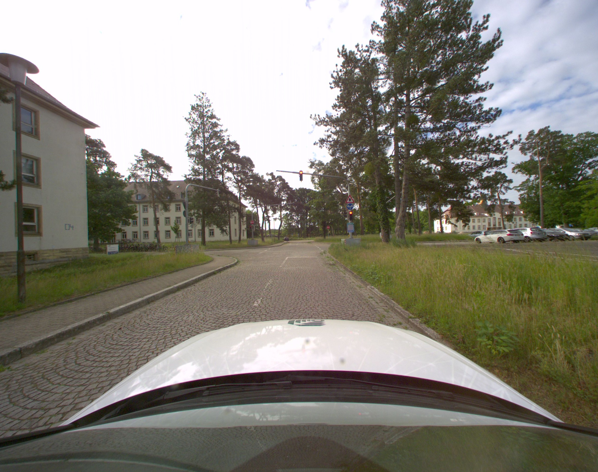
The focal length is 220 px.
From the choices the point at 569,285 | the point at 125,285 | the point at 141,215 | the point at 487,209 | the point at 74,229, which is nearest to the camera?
the point at 569,285

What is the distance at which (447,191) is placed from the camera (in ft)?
64.1

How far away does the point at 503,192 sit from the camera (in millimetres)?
77819

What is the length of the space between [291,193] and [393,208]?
94.5 feet

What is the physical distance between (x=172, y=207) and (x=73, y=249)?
1770 inches

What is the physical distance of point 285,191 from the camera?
212 ft

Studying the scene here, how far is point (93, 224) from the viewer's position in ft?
99.6

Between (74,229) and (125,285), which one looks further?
(74,229)

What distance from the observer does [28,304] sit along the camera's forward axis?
16.0 ft

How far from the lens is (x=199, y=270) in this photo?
10252 mm

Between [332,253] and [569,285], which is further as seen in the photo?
[332,253]

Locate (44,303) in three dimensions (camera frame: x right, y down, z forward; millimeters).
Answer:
(-5983, 1566, 5171)

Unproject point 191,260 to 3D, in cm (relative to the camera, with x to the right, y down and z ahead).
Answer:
(-644, 148, 1293)

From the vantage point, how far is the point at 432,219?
79016 mm

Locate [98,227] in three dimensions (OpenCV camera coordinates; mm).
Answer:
(-27682, -927, 30269)

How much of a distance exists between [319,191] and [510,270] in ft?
146

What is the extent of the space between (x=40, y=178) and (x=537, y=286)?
27023mm

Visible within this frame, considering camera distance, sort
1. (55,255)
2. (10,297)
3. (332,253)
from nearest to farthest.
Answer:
1. (10,297)
2. (332,253)
3. (55,255)

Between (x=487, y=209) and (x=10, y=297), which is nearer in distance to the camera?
(x=10, y=297)

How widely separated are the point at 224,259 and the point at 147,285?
847cm

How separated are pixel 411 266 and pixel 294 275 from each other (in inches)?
178

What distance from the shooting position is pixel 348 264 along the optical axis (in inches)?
420

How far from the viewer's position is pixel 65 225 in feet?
59.1
